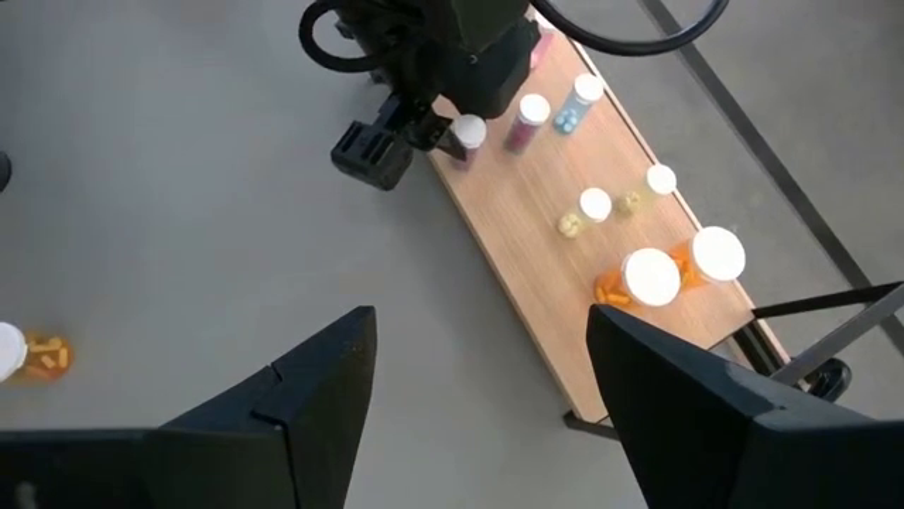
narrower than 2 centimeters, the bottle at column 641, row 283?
No.

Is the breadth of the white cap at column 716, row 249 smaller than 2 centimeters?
No.

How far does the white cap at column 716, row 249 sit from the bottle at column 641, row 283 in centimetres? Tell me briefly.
About 7.4 centimeters, straight-line.

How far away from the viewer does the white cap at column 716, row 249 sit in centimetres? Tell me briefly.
About 36.4 centimeters from the camera.

